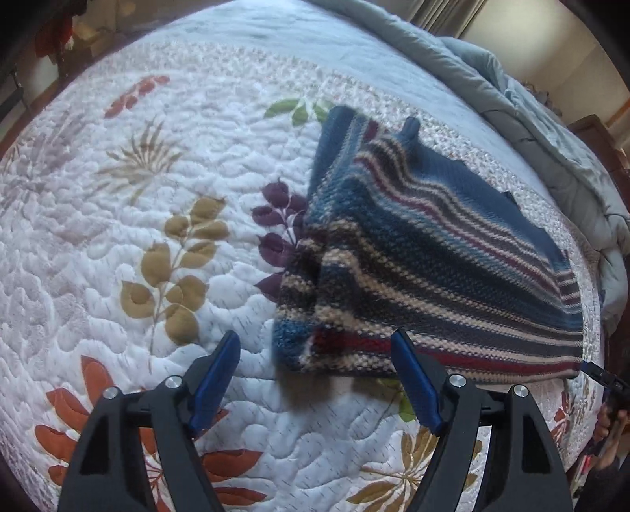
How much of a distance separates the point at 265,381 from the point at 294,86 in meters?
0.323

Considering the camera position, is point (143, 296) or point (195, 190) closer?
point (143, 296)

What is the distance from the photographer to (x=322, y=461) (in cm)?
11.1

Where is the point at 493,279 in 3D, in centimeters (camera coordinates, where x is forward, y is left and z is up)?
(17.3, -16.1, -1.1)

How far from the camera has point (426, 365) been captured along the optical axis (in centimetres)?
8.2

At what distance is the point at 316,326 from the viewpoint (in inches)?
4.70

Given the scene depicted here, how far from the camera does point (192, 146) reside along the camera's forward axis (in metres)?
0.161

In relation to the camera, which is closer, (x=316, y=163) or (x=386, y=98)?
(x=316, y=163)

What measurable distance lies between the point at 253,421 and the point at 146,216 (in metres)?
0.143

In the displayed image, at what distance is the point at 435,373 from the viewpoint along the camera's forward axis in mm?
77

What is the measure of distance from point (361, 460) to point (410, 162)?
241 millimetres

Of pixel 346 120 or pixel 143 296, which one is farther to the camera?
pixel 346 120

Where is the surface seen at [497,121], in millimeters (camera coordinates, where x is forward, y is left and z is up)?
(489, -574, 456)

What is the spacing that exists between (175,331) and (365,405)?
12.2 cm

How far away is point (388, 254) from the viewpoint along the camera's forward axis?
0.143 m

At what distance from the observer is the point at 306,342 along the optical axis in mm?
121

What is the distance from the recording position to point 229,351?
9.9 centimetres

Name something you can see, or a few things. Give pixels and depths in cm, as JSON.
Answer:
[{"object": "bed", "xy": [118, 221], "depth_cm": 12.1}, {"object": "striped sweater", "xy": [429, 252], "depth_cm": 15.5}]
